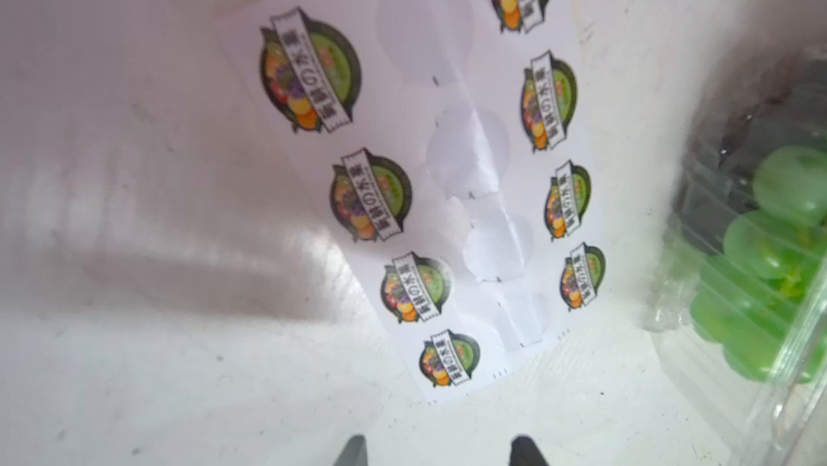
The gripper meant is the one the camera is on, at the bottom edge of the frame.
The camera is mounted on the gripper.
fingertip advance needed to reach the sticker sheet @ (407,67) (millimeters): 34
